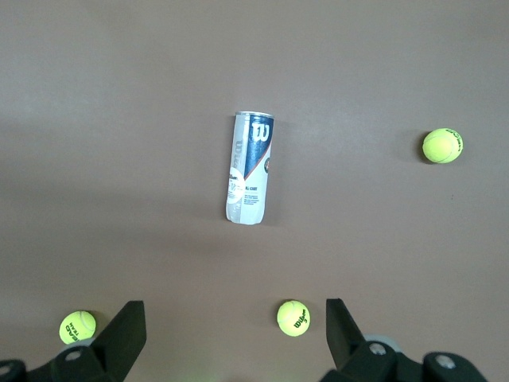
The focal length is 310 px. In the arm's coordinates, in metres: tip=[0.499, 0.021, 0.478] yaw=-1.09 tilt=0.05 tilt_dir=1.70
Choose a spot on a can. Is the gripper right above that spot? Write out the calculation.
Can: at (251, 145)
Where the gripper would land: (259, 201)
Gap right in the image ≈ -0.012 m
Gap up in the image ≈ 0.105 m
Image right, in the arm's axes = (cos(yaw), sin(yaw)) = (cos(-1.09), sin(-1.09)) = (0.462, -0.887)
Image up, in the arm's axes = (-sin(yaw), cos(yaw)) = (0.887, 0.462)
Move = gap right × image right + gap up × image up = -0.012 × (0.462, -0.887) + 0.105 × (0.887, 0.462) = (0.088, 0.059) m
Target = tip + move = (0.499, 0.021) + (0.088, 0.059) = (0.587, 0.080) m
Length of the move = √(0.088² + 0.059²) = 0.106 m
Lined up (within 0.02 m)? 0.106 ≥ 0.02, so no
